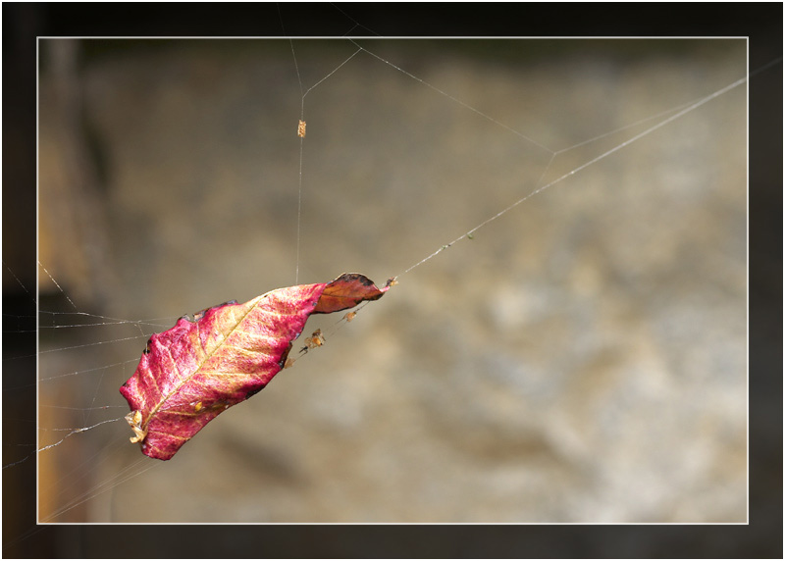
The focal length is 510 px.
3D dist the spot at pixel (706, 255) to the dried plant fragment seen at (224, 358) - 11.2 cm
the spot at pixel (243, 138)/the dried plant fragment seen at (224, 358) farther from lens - the spot at pixel (243, 138)
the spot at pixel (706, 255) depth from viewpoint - 12.3 cm
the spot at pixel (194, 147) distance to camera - 12.1 cm
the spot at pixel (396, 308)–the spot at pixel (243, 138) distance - 5.4 cm
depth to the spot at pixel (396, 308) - 12.7 cm
